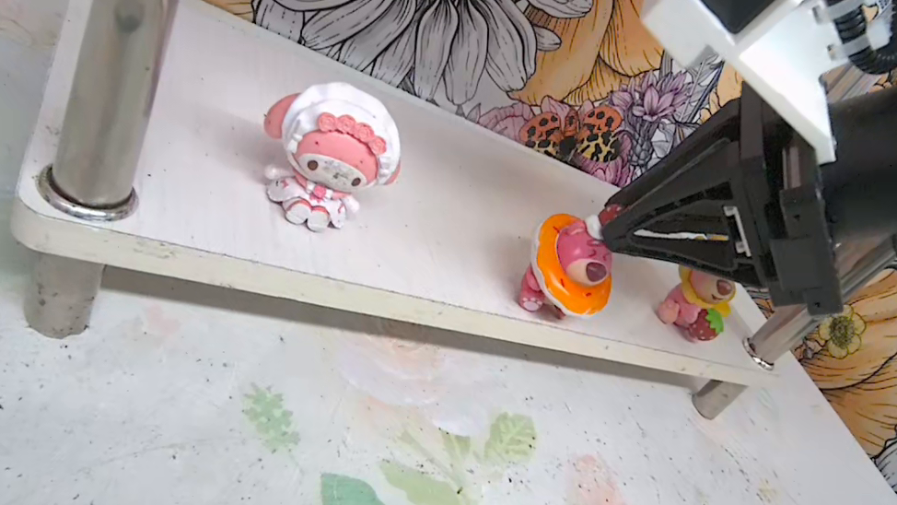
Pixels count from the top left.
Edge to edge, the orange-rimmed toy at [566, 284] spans 1.8 inches.
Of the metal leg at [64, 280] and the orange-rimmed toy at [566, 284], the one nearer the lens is the metal leg.
